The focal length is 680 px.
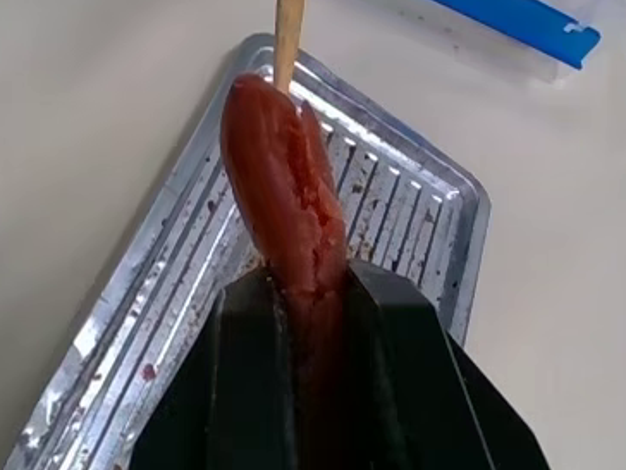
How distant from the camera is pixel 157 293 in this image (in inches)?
8.96

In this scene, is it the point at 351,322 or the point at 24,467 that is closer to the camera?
the point at 351,322

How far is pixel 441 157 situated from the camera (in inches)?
12.56

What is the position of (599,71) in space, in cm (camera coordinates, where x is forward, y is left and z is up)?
(42.4, -17.5, 10.0)

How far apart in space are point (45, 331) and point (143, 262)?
0.04 meters

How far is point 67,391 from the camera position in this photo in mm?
199

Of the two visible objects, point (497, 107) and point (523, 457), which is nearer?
point (523, 457)

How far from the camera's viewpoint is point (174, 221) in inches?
9.30

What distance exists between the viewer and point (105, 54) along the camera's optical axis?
0.27 metres

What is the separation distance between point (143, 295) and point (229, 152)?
137mm

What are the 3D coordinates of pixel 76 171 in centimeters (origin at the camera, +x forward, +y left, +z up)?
(24.6, 8.7, 2.3)

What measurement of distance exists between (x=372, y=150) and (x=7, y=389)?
0.18 metres

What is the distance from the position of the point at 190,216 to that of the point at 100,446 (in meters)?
0.08

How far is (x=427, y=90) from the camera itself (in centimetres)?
35.3

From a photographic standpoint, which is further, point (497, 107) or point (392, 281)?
point (497, 107)

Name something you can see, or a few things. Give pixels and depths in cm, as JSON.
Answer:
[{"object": "reddish-brown sausage", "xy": [284, 186], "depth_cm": 9.1}]

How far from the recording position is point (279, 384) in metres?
0.07

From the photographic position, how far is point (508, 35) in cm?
37.4
